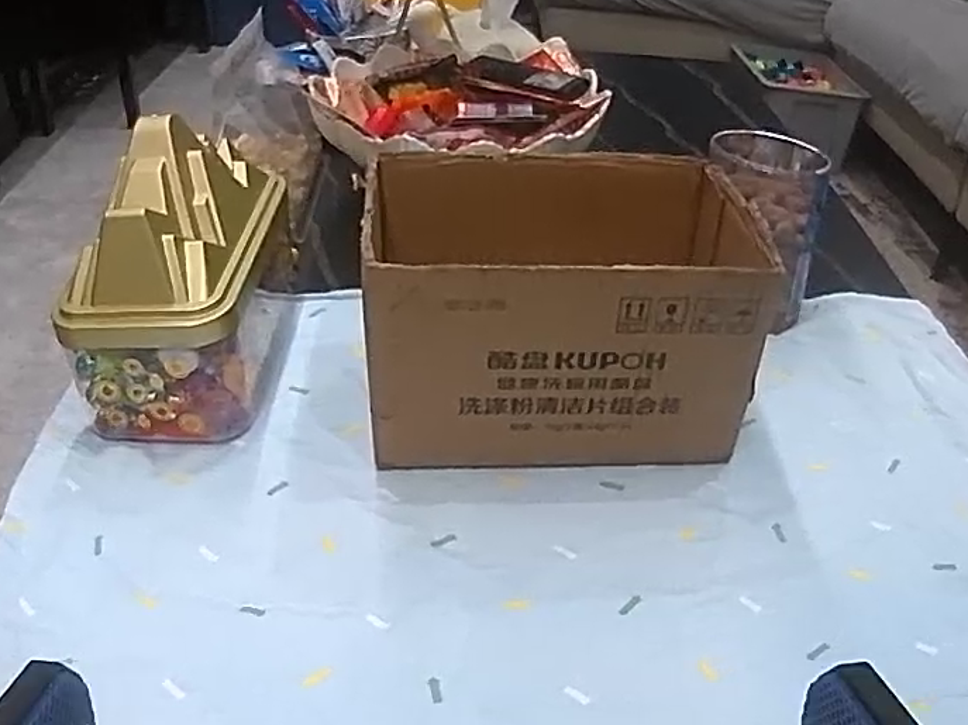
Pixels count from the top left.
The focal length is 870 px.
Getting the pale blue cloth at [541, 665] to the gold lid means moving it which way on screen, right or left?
left
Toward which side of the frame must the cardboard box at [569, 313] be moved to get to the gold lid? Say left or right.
left
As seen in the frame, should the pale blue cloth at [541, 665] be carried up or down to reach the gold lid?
up
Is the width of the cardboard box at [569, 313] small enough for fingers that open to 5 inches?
No.
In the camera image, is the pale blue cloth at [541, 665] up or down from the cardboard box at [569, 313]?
down
